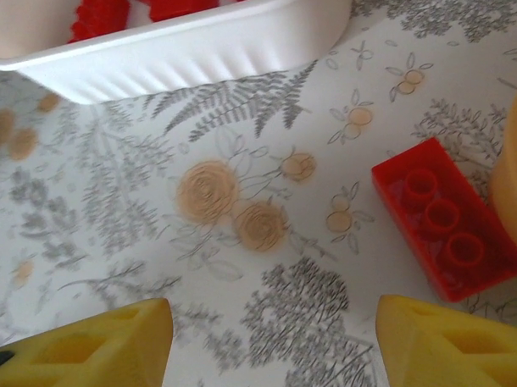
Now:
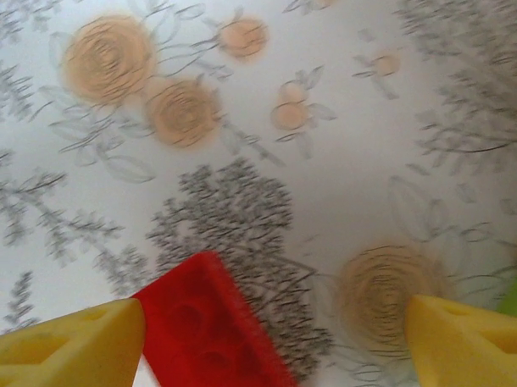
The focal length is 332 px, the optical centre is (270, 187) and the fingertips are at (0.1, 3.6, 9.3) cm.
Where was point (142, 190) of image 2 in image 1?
[235, 286]
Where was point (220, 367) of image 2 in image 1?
out of view
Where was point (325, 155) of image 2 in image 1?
[369, 250]
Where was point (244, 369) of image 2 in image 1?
out of view
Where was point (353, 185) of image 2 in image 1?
[394, 273]
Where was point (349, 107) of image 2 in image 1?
[384, 210]
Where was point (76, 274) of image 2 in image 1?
[191, 354]
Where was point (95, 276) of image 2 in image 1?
[205, 355]
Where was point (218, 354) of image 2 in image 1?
out of view
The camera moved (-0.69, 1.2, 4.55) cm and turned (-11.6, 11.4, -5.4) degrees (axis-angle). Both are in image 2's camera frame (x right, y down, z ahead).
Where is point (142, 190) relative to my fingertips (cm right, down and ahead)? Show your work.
Same point in image 1: (235, 286)
Lens distortion: small
With the camera's turn undone = (235, 286) rotated by (11.6, -11.4, 5.4) degrees = (162, 212)
Shift in y = 212 - 190 = 22 px
Pixels from centre = 212 - 187 = 25 px
Depth = (focal length × move down - pixels from centre × move ahead) / shift = (332 × 1.2 - 25 × 4.55) / 22 = (398.4 - 113.75) / 22 = 284.65 / 22 = 12.9 cm
Right of the camera = (x - centre x) × depth / focal length = (142 - 270) × 12.9 / 332 = -5.0 cm
Down from the camera = (y - centre y) × depth / focal length = (190 - 187) × 12.9 / 332 = 0.1 cm
Offset = (right, down, depth) - fingertips = (-5.0, 0.1, 12.9) - (0.1, 3.6, 9.3) = (-5.1, -3.5, 3.6) cm
Would closing now pinch that exact spot? no
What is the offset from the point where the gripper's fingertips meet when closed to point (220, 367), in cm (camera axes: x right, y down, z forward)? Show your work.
Same point in image 1: out of view, so can't triangulate
Depth ≈ 9.6 cm
Right of the camera = (x - centre x) × depth / focal length = (220 - 270) × 9.6 / 332 = -1.4 cm
Down from the camera = (y - centre y) × depth / focal length = (367 - 187) × 9.6 / 332 = 5.2 cm
Offset = (right, down, depth) - fingertips = (-1.4, 5.2, 9.6) - (0.1, 3.6, 9.3) = (-1.5, 1.6, 0.3) cm
Would closing now pinch that exact spot? maybe
